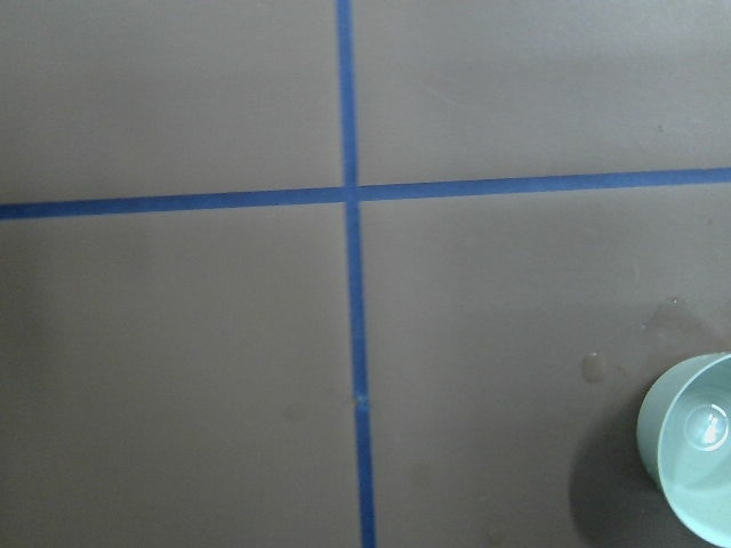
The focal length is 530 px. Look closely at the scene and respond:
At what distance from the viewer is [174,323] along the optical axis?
33.4 cm

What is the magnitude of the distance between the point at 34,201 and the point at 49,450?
0.512ft

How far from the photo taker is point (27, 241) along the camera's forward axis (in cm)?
32.8

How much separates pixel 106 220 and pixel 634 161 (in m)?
0.34

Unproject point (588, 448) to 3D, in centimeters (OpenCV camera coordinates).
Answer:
(14.6, 11.3, 34.9)

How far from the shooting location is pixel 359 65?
0.33 metres

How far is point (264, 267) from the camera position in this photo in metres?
0.34

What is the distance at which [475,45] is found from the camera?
13.27 inches

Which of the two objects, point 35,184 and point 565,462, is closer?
point 35,184

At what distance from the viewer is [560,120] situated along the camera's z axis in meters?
0.34

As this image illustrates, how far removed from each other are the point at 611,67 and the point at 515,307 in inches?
6.55

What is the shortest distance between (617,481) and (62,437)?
1.178 ft

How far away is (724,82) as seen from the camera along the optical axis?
345 millimetres

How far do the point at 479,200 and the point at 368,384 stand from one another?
0.14 metres

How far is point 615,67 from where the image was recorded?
342 millimetres

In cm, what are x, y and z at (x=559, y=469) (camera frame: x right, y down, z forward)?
(12.7, 12.7, 34.9)

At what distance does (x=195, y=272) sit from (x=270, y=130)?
0.10m

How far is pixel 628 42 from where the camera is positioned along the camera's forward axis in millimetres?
341

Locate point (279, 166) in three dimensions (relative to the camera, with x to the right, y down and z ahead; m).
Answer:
(-0.055, -0.070, 0.334)
